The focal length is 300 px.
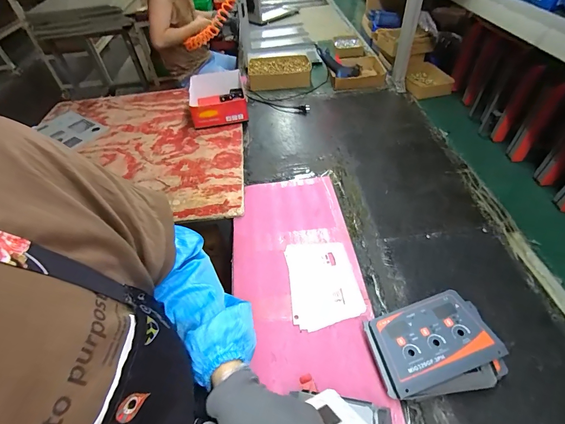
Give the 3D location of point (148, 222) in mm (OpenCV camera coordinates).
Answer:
(-144, 11, 323)

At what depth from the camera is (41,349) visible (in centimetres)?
17.6

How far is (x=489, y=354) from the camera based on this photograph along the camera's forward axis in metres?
0.503

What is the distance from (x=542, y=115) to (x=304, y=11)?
2.002 metres

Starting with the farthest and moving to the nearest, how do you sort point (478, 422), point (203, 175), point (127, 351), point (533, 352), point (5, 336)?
1. point (203, 175)
2. point (533, 352)
3. point (478, 422)
4. point (127, 351)
5. point (5, 336)

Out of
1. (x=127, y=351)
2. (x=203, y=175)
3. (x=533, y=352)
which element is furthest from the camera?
(x=203, y=175)

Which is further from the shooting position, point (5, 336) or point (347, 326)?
point (347, 326)

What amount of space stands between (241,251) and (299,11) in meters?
2.252

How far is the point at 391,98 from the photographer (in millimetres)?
1228

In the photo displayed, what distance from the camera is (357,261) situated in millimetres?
687

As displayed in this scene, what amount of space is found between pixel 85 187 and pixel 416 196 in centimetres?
77.6

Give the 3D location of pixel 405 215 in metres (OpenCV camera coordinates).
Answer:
(0.314, 0.009, 0.772)

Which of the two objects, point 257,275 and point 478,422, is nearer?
point 478,422

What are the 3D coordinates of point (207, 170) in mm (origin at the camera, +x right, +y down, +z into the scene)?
(-235, -130, 943)

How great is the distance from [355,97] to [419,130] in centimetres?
34.4

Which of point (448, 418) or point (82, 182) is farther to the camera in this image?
point (448, 418)

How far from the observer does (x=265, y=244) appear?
73.5cm

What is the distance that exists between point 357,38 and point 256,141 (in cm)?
106.7

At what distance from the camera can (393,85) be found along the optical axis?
1.280m

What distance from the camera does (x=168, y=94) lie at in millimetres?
1381

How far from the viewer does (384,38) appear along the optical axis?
1349 millimetres

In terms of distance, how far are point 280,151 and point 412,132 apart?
45.1 centimetres

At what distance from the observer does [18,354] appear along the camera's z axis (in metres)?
0.165
